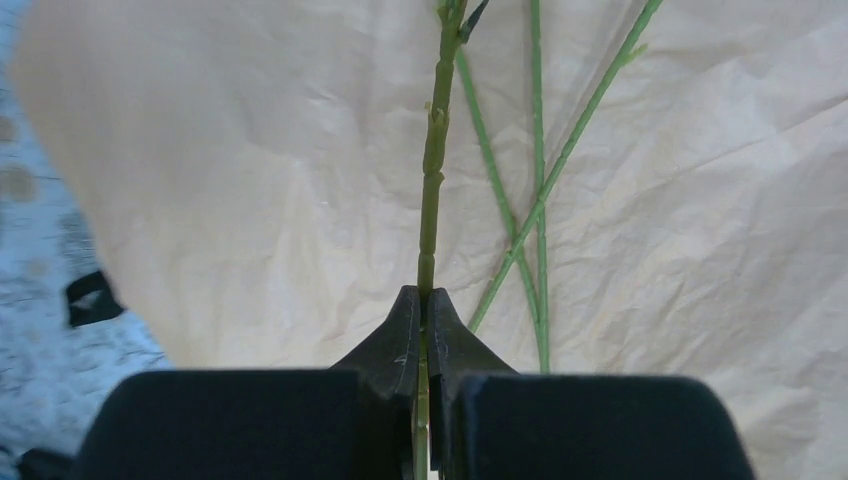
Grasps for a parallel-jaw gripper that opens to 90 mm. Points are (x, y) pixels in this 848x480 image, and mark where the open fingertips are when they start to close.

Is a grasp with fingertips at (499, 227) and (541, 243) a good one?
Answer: Yes

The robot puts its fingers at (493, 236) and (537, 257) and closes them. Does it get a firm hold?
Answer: Yes

